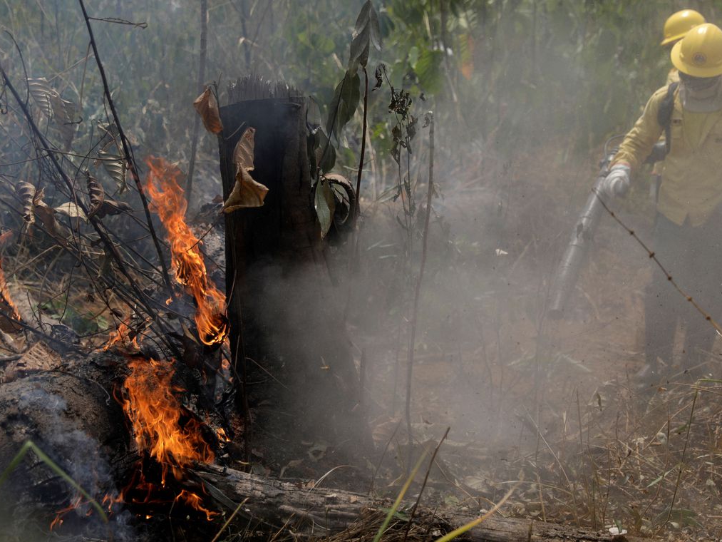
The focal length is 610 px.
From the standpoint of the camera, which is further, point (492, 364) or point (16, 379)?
point (492, 364)

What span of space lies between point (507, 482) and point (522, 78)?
550 centimetres

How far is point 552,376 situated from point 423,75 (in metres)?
3.28

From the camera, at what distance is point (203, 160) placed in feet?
18.5

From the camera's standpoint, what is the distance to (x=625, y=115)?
6.76 metres

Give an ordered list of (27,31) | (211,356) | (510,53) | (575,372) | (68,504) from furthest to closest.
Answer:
1. (510,53)
2. (27,31)
3. (575,372)
4. (211,356)
5. (68,504)

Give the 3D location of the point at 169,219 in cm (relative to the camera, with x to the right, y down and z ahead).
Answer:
(-82, -22, 265)

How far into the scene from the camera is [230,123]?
8.20 ft

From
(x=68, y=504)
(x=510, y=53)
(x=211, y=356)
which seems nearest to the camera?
(x=68, y=504)

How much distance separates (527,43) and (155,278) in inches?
213

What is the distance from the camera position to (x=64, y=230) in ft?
10.2

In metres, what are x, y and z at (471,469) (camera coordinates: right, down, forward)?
(0.59, 1.05, 3.25)

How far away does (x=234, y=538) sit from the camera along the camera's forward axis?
2.32m

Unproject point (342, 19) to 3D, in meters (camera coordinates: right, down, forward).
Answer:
(-0.20, -2.72, 6.65)

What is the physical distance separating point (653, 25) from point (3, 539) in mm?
8173

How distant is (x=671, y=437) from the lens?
11.2 ft

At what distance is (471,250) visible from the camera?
554cm

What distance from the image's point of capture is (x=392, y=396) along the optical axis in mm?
3961

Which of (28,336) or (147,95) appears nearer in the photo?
(28,336)

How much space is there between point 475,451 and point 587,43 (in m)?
5.38

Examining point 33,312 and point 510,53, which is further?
point 510,53

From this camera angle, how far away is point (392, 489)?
2.87 meters

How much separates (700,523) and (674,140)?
2.44 m
